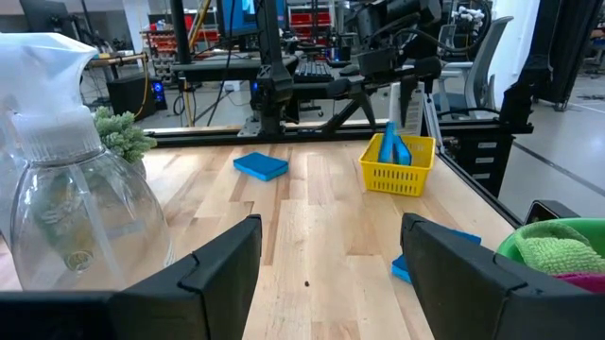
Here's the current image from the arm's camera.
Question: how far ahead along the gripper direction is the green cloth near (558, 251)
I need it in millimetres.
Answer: 29 millimetres

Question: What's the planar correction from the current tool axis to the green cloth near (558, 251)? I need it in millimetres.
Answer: Right 113 millimetres, down 31 millimetres

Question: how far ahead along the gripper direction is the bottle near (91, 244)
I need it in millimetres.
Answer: 45 millimetres

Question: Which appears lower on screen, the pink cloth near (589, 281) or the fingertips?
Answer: The pink cloth near (589, 281)

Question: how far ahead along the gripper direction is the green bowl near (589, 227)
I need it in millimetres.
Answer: 73 millimetres

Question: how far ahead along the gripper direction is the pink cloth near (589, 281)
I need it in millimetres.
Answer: 16 millimetres

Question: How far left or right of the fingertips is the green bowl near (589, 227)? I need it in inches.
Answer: Right 6.7 inches

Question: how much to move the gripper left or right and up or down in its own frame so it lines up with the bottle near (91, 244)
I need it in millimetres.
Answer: Left 127 millimetres, down 37 millimetres

